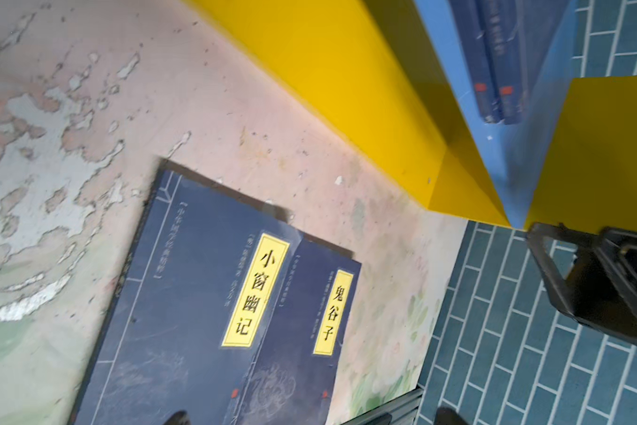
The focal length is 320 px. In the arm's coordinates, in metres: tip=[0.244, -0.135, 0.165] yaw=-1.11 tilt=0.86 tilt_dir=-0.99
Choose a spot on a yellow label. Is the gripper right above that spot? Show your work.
Yellow label: at (271, 250)
Spot straight below the gripper: (108, 265)
Gap right in the image ≈ 0.114 m
Gap up in the image ≈ -0.023 m (measured in the arm's xy plane; from this camera angle, the point appears above the landing spot)
Image right, in the arm's axes = (cos(yaw), sin(yaw)) = (cos(-1.11), sin(-1.11)) = (0.445, -0.896)
Image up, in the arm's axes = (-sin(yaw), cos(yaw)) = (0.896, 0.445)
Move = gap right * image right + gap up * image up = 0.114 * (0.445, -0.896) + (-0.023) * (0.896, 0.445) = (0.030, -0.112) m
Target = tip + move = (0.244, -0.135) + (0.030, -0.112) = (0.274, -0.247) m
Distance to move = sqrt(0.030^2 + (-0.112)^2) = 0.116 m
Lined up (within 0.02 m)? 0.116 >= 0.02, so no
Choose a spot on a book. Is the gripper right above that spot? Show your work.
Book: at (221, 334)
Spot straight below the gripper: (108, 265)
Gap right in the image ≈ 0.060 m
Gap up in the image ≈ -0.072 m
Image right, in the arm's axes = (cos(yaw), sin(yaw)) = (cos(-1.11), sin(-1.11)) = (0.445, -0.896)
Image up, in the arm's axes = (-sin(yaw), cos(yaw)) = (0.896, 0.445)
Move = gap right * image right + gap up * image up = 0.060 * (0.445, -0.896) + (-0.072) * (0.896, 0.445) = (-0.038, -0.086) m
Target = tip + move = (0.244, -0.135) + (-0.038, -0.086) = (0.206, -0.221) m
Distance to move = sqrt((-0.038)^2 + (-0.086)^2) = 0.094 m
Lined up (within 0.02 m)? 0.094 >= 0.02, so no
